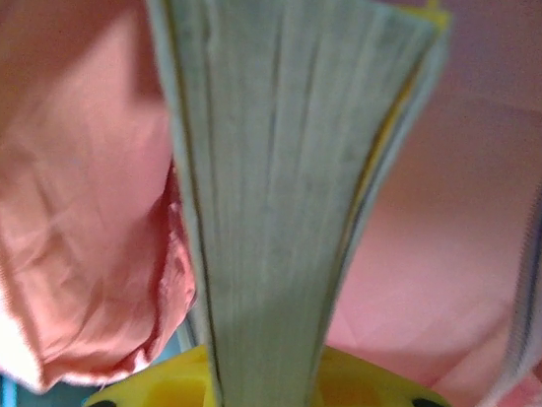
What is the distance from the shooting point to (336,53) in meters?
0.047

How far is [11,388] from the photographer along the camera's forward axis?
24.63 inches

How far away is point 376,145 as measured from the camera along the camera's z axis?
0.164 ft

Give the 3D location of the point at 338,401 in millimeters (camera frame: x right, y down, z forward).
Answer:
(12, 35, 66)

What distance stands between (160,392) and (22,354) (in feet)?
0.317

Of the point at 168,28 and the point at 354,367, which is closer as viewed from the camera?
the point at 168,28

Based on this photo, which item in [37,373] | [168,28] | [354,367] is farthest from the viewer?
[37,373]

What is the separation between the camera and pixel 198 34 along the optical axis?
0.044 m

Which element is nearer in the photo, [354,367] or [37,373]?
[354,367]

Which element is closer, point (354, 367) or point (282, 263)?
point (282, 263)

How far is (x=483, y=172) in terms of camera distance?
176 mm

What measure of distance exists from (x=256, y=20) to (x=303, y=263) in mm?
31

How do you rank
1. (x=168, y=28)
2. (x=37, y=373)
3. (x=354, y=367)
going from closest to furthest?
(x=168, y=28), (x=354, y=367), (x=37, y=373)

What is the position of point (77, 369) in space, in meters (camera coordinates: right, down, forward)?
(-0.082, 0.070, 0.158)

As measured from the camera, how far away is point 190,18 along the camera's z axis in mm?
44

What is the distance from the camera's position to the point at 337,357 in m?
0.077

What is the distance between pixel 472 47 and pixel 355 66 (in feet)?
0.466

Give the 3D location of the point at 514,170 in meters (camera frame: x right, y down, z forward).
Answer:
(0.105, -0.014, 0.169)

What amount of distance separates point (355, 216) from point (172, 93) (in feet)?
0.092

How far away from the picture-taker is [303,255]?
52 millimetres

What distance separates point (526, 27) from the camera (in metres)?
0.154

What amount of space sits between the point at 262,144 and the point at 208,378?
45 millimetres
